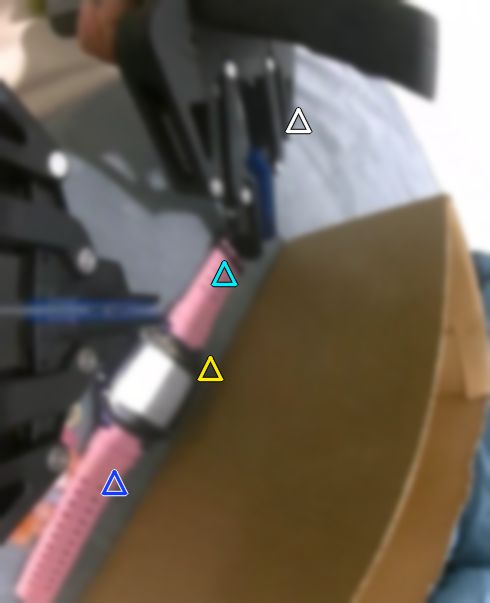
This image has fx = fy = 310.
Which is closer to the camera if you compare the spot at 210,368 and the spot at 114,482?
spot at 114,482
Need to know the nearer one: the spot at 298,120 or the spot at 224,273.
spot at 224,273
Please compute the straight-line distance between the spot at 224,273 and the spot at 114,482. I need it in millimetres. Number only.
120
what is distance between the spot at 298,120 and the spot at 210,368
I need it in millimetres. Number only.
210
